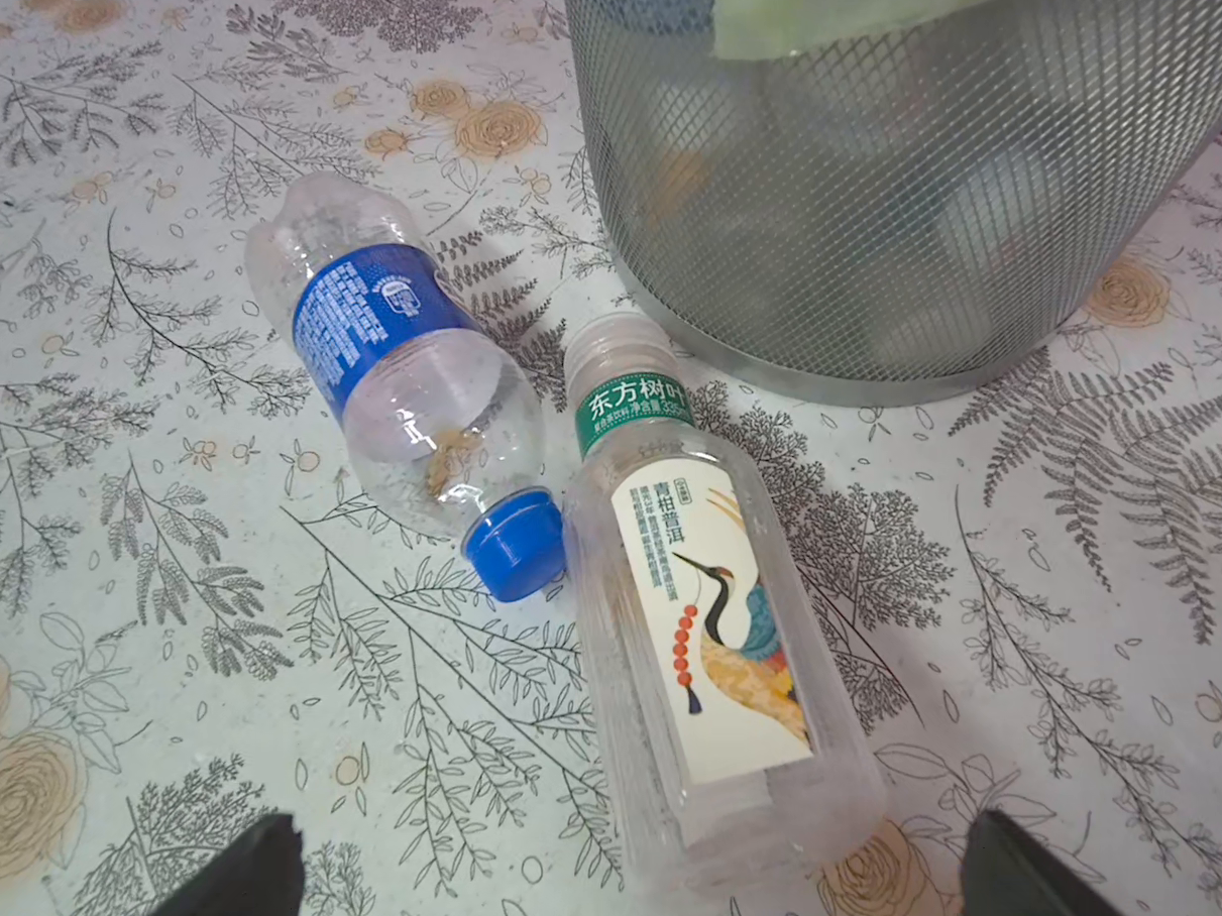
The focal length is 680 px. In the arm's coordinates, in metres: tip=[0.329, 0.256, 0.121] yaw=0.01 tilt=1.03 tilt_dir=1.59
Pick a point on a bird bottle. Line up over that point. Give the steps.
Bird bottle: pixel (746, 781)
Spot straight below the gripper: (627, 891)
Gap right in the image ≈ 0.024 m
Gap up in the image ≈ 0.015 m
Image right, in the arm's axes = (cos(yaw), sin(yaw)) = (cos(0.01), sin(0.01)) = (1.000, 0.010)
Image up, in the arm's axes = (-sin(yaw), cos(yaw)) = (-0.010, 1.000)
Move = gap right × image right + gap up × image up = 0.024 × (1.000, 0.010) + 0.015 × (-0.010, 1.000) = (0.024, 0.015) m
New position = tip + move = (0.329, 0.256) + (0.024, 0.015) = (0.353, 0.271) m
Distance to move = √(0.024² + 0.015²) = 0.028 m
Lined up before the move (within 0.02 m)? 0.028 ≥ 0.02, so no
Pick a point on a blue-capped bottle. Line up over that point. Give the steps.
Blue-capped bottle: pixel (436, 407)
Spot straight below the gripper: (627, 891)
Gap right in the image ≈ -0.057 m
Gap up in the image ≈ 0.118 m
Image right, in the arm's axes = (cos(yaw), sin(yaw)) = (cos(0.01), sin(0.01)) = (1.000, 0.010)
Image up, in the arm's axes = (-sin(yaw), cos(yaw)) = (-0.010, 1.000)
Move = gap right × image right + gap up × image up = -0.057 × (1.000, 0.010) + 0.118 × (-0.010, 1.000) = (-0.058, 0.117) m
New position = tip + move = (0.329, 0.256) + (-0.058, 0.117) = (0.271, 0.373) m
Distance to move = √((-0.058)² + 0.117²) = 0.131 m
Lined up before the move (within 0.02 m)? 0.131 ≥ 0.02, so no
